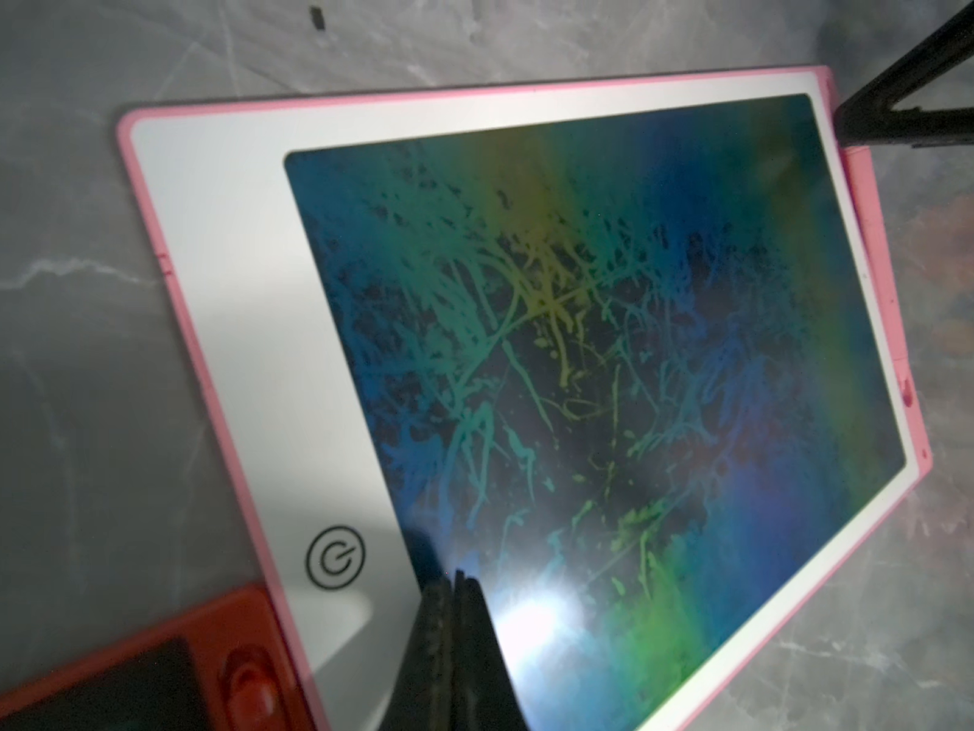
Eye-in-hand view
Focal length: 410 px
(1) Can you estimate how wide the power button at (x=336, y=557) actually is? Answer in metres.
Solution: ~0.012m.
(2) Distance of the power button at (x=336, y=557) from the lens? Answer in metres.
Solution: ~0.086m.
